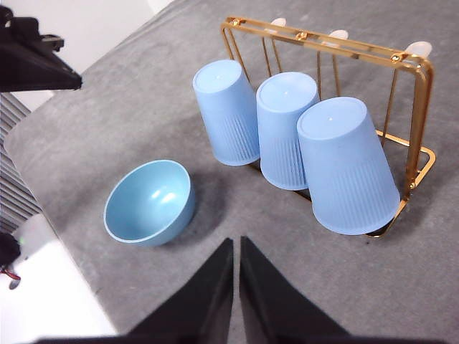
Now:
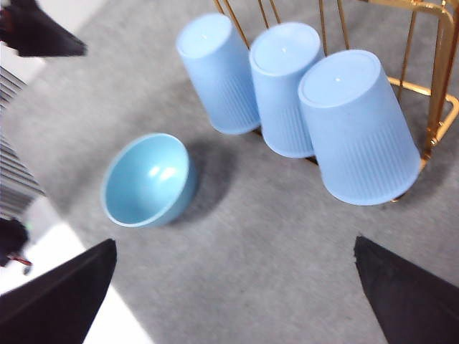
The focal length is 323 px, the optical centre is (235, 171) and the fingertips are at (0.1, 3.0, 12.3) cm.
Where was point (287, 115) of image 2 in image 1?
[285, 149]
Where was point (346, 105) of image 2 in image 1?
[337, 139]
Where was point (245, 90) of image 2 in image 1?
[249, 127]
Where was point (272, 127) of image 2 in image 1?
[271, 159]
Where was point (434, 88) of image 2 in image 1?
[411, 139]
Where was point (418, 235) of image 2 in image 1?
[398, 269]
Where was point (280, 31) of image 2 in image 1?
[283, 77]
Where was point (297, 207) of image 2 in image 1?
[288, 237]
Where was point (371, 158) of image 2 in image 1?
[356, 188]
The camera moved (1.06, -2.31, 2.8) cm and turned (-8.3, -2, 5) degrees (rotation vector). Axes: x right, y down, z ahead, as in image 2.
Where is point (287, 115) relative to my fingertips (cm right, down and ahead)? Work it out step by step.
Match in image 1: (285, 149)
Lens distortion: small
Without the rotation = (285, 149) rotated by (8.3, 2, -5) degrees = (294, 96)
Shift in y = 96 - 115 = -19 px
Pixels from centre = 96 - 171 = -75 px
Depth = (focal length × move down - pixels from centre × move ahead) / shift = (323 × (-2.31) - (-75) × 2.8) / (-19) = (-746.13 - (-210)) / (-19) = -536.13 / (-19) = 28.2 cm
Right of the camera = (x - centre x) × depth / focal length = (287 - 235) × 28.2 / 323 = 4.5 cm
Down from the camera = (y - centre y) × depth / focal length = (115 - 171) × 28.2 / 323 = -4.9 cm
Offset = (right, down, depth) - fingertips = (4.5, -4.9, 28.2) - (0.1, 3.0, 12.3) = (4.4, -7.9, 15.9) cm
Is that point where the fingertips would close? no
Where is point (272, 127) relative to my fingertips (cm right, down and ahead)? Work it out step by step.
Match in image 1: (271, 159)
Lens distortion: small
Without the rotation = (271, 159) rotated by (8.3, 2, -5) degrees = (280, 108)
Shift in y = 108 - 127 = -19 px
Pixels from centre = 108 - 171 = -63 px
Depth = (focal length × move down - pixels from centre × move ahead) / shift = (323 × (-2.31) - (-63) × 2.8) / (-19) = (-746.13 - (-176.4)) / (-19) = -569.73 / (-19) = 30.0 cm
Right of the camera = (x - centre x) × depth / focal length = (272 - 235) × 30.0 / 323 = 3.4 cm
Down from the camera = (y - centre y) × depth / focal length = (127 - 171) × 30.0 / 323 = -4.1 cm
Offset = (right, down, depth) - fingertips = (3.4, -4.1, 30.0) - (0.1, 3.0, 12.3) = (3.3, -7.1, 17.7) cm
Is that point where the fingertips would close? no
